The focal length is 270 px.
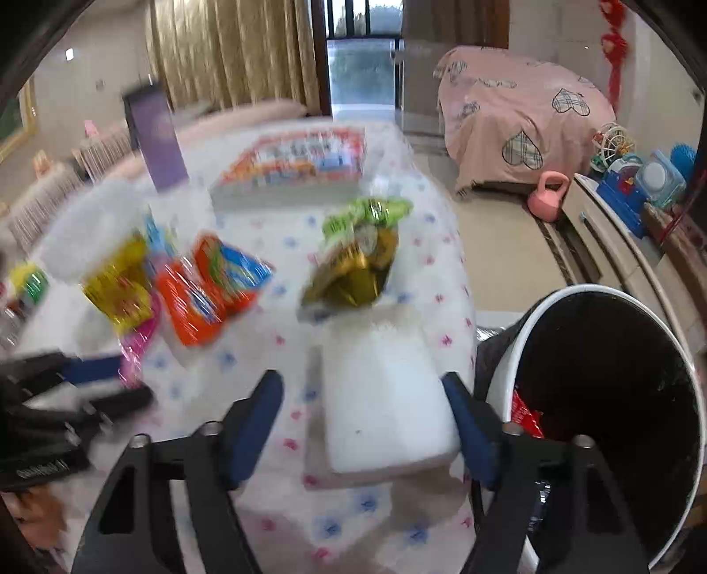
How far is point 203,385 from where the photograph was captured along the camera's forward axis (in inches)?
5.46

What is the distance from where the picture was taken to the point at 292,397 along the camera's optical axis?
13.5 cm

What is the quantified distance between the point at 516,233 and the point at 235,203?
1.131 meters

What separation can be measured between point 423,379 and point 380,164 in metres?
0.285

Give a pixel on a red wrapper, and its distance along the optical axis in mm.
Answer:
(525, 414), 187 mm

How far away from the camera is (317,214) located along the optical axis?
239 millimetres

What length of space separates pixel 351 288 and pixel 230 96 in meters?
2.464

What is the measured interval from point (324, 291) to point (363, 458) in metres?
0.096

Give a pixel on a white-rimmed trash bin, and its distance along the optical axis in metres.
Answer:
(500, 380), 0.117 metres

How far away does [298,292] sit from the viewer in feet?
0.595

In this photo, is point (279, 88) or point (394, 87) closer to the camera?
point (279, 88)

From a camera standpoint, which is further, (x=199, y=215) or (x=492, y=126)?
(x=492, y=126)

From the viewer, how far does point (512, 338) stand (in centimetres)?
14.9

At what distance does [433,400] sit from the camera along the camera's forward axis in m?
0.093

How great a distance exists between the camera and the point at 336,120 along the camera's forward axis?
1.548 ft

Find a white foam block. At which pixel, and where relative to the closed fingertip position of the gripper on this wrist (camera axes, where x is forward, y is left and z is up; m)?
[380,392], offset (-0.029, -0.007, 0.003)

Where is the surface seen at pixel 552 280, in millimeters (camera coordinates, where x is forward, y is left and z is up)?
(834, -723, 85)

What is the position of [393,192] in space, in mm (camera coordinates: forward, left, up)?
(230, -30, 100)

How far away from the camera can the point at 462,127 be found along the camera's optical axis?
1.015 m

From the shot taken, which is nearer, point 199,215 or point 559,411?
point 559,411
